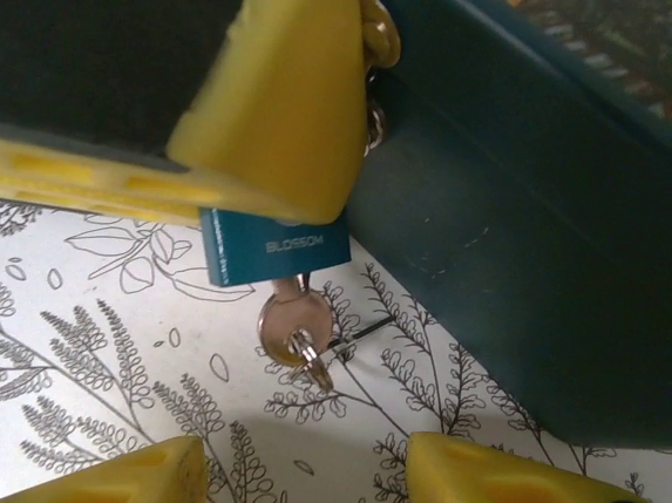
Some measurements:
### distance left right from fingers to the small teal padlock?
Probably 0.3 inches to the left.

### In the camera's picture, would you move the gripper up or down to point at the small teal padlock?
In the picture, up.

